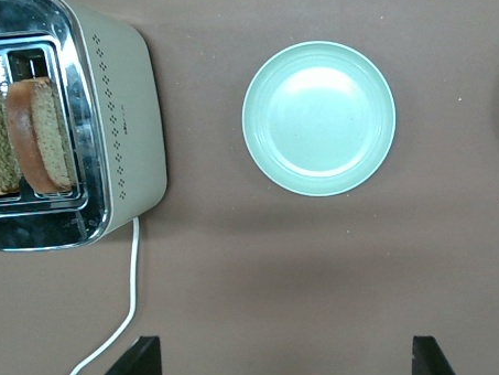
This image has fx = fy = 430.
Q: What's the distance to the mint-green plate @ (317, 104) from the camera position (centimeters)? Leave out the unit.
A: 57
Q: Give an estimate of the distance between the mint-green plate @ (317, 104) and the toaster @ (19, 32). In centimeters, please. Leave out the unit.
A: 33
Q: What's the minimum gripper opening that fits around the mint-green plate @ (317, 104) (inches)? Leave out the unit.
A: 8
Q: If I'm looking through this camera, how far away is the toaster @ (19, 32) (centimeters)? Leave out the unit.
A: 39
